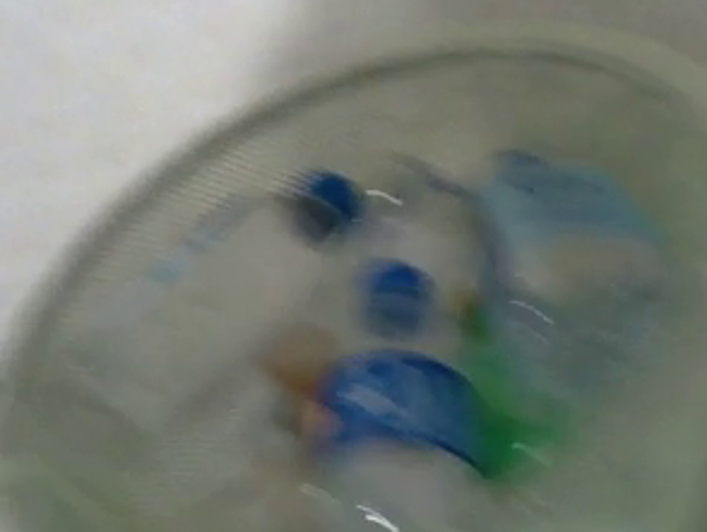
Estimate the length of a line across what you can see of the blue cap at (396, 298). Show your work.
Real size ≈ 2.8 cm
Endpoints: (364, 298), (431, 298)
Size in the image = 431 - 364 = 67 px
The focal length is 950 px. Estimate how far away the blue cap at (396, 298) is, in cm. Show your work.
Distance from the camera = focal length × real size / size in the image = 950 × 2.8 / 67 = 39.7 cm
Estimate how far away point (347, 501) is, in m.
0.289
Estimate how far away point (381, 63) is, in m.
0.413
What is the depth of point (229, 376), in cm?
44.1
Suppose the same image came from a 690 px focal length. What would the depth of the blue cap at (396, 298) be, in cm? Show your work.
Distance from the camera = focal length × real size / size in the image = 690 × 2.8 / 67 = 28.8 cm
